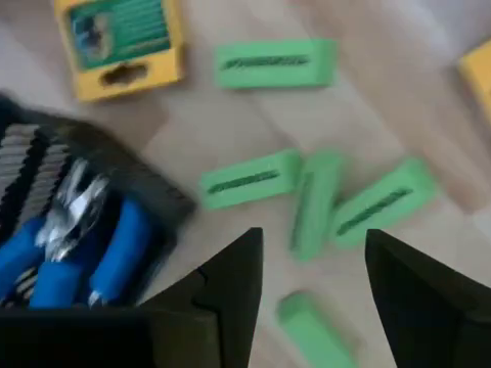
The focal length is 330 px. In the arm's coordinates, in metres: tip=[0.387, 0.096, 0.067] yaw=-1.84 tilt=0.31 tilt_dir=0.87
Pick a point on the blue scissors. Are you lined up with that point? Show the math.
Blue scissors: at (70, 250)
Spot straight below the gripper: (339, 196)
Offset right in the picture ≈ -0.146 m
Offset up in the picture ≈ -0.036 m
Picture right, in the arm's axes = (cos(yaw), sin(yaw)) = (cos(-1.84), sin(-1.84)) = (-0.266, -0.964)
Picture up, in the arm's axes = (-sin(yaw), cos(yaw)) = (0.964, -0.266)
Move = offset right · picture right + offset up · picture up = -0.146 · (-0.266, -0.964) + (-0.036) · (0.964, -0.266) = (0.004, 0.150) m
New position = tip + move = (0.387, 0.096) + (0.004, 0.150) = (0.391, 0.246) m
Distance to move = √(0.004² + 0.150²) = 0.150 m
Lined up (within 0.02 m)? 0.150 ≥ 0.02, so no
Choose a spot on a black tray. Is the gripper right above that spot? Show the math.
Black tray: at (17, 153)
Spot straight below the gripper: (339, 196)
Offset right in the picture ≈ -0.171 m
Offset up in the picture ≈ 0.018 m
Picture right, in the arm's axes = (cos(yaw), sin(yaw)) = (cos(-1.84), sin(-1.84)) = (-0.266, -0.964)
Picture up, in the arm's axes = (-sin(yaw), cos(yaw)) = (0.964, -0.266)
Move = offset right · picture right + offset up · picture up = -0.171 · (-0.266, -0.964) + 0.018 · (0.964, -0.266) = (0.063, 0.160) m
New position = tip + move = (0.387, 0.096) + (0.063, 0.160) = (0.450, 0.256) m
Distance to move = √(0.063² + 0.160²) = 0.172 m
Lined up (within 0.02 m)? 0.172 ≥ 0.02, so no
